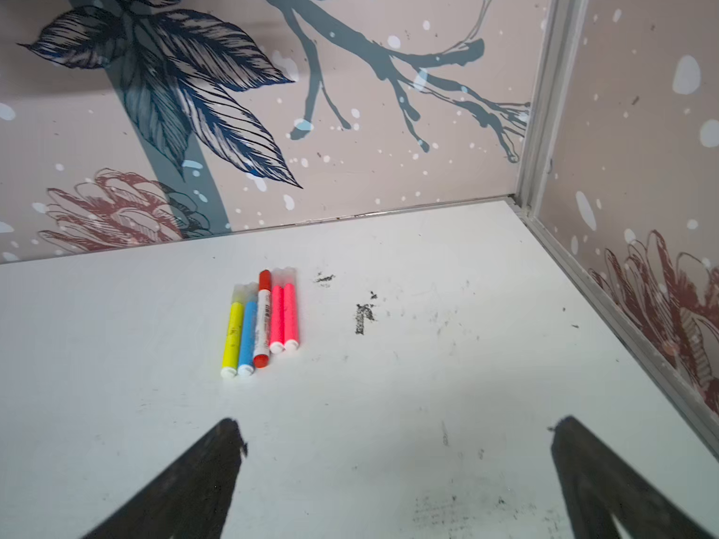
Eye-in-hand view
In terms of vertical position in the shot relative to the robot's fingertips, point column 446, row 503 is further down.
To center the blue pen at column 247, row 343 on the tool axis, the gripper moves 168 mm left and 162 mm down.
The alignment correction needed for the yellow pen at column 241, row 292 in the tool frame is 209 mm left and 153 mm down.
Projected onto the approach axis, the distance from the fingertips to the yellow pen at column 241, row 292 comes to 301 mm.
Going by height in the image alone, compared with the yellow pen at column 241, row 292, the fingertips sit lower.
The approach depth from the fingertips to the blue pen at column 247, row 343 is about 218 mm.
